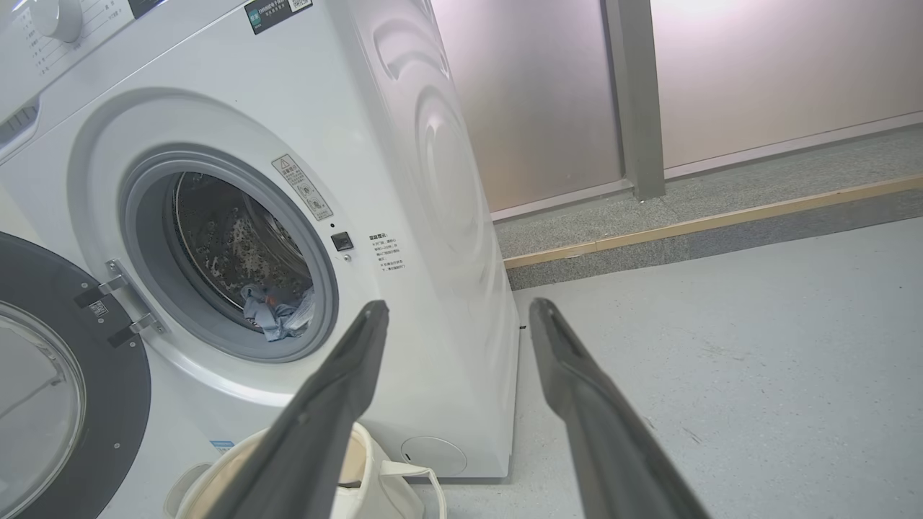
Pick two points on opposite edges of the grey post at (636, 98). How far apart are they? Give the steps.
Real size: about 13.0 cm
Edges: (615, 101), (658, 95)
Apparent size = sqrt((658 - 615)^2 + (101 - 95)^2) = 43 px
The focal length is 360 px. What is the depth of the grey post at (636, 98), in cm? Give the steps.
Depth = focal length * real size / apparent size = 360 * 13.0 / 43 = 108.8 cm
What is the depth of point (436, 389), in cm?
50.2
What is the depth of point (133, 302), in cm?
56.1
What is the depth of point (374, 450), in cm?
49.4
